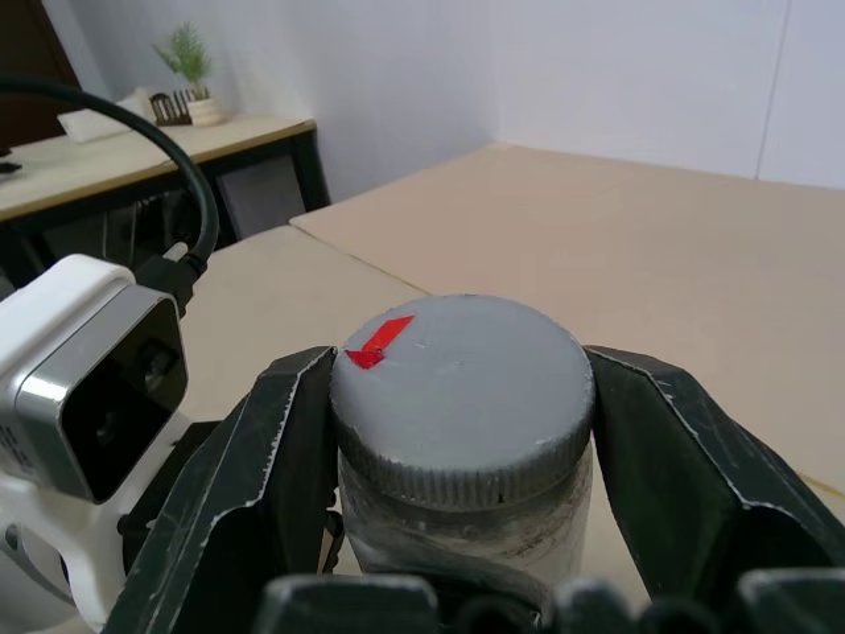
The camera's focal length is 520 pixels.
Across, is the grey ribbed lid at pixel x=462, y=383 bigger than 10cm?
no
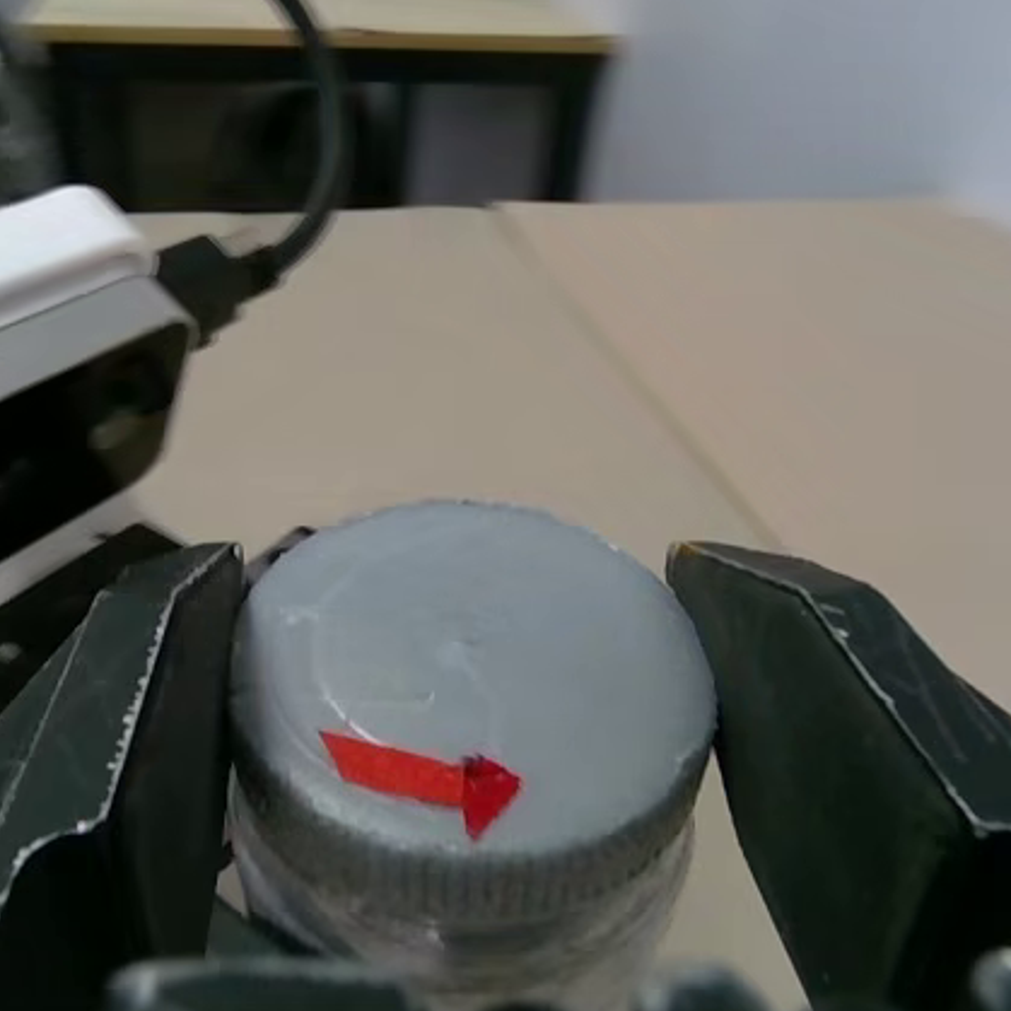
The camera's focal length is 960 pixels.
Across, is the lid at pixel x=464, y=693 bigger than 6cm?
no
